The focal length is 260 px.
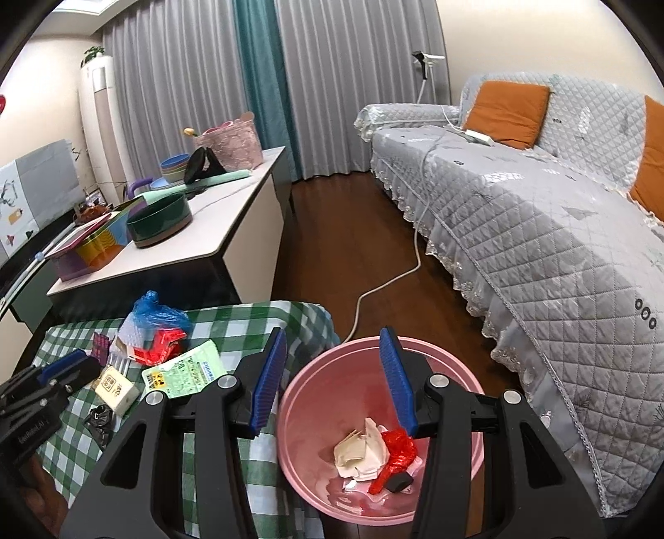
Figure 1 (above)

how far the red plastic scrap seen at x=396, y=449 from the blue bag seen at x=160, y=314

Approximately 454 mm

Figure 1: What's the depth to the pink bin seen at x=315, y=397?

Approximately 327 mm

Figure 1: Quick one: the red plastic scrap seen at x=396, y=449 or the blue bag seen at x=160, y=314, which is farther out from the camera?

The red plastic scrap

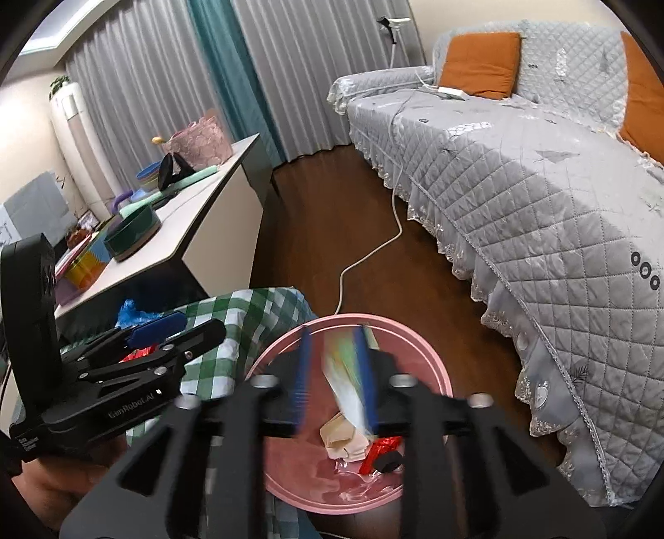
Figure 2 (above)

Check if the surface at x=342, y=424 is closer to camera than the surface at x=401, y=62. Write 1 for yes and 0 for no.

1

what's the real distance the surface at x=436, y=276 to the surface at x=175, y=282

Approximately 658 mm

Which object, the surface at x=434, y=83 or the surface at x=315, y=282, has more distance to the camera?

The surface at x=434, y=83

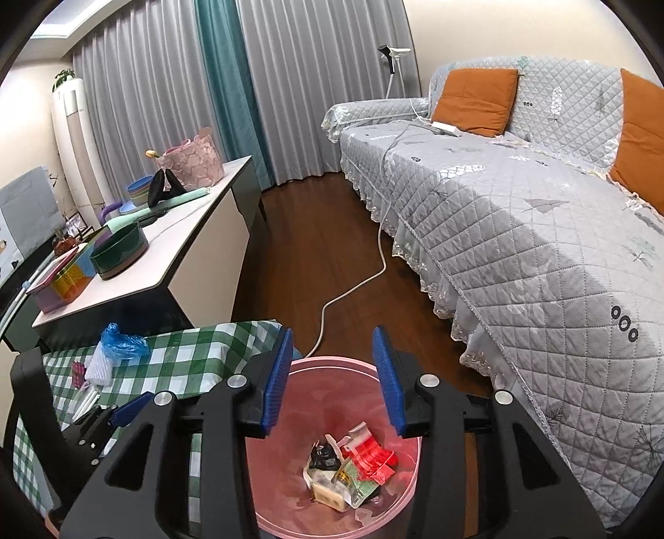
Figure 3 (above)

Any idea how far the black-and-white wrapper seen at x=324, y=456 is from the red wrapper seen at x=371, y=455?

Approximately 103 mm

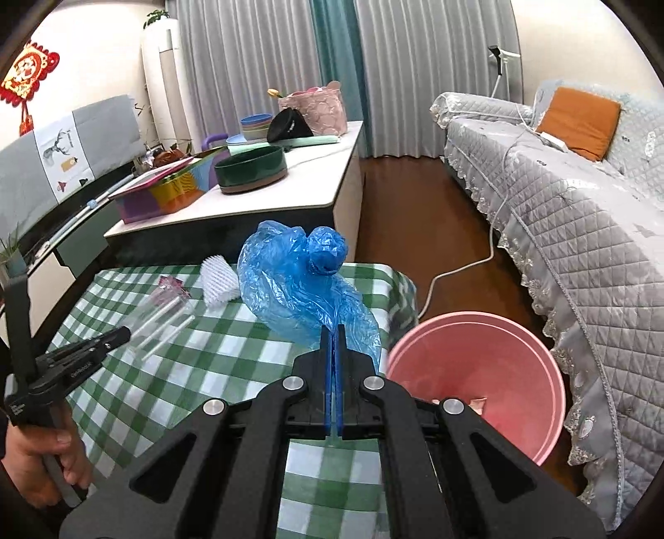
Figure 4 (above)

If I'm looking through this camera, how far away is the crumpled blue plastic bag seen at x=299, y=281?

Approximately 130 mm

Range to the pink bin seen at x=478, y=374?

Approximately 350 mm

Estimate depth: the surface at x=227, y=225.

Approximately 379 mm

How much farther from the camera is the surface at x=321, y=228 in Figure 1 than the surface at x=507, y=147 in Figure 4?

664 mm

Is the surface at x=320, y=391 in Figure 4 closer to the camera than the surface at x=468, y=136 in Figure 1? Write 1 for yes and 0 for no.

1

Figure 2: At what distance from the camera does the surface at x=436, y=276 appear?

Approximately 705 mm

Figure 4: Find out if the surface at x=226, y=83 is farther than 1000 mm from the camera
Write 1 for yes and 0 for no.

1

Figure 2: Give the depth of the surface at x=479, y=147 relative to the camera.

Approximately 348 mm

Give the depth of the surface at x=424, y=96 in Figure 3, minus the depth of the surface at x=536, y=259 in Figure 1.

1318 mm

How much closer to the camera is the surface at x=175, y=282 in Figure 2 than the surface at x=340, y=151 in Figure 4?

247 mm

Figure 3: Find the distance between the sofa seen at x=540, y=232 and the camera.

Approximately 251 mm

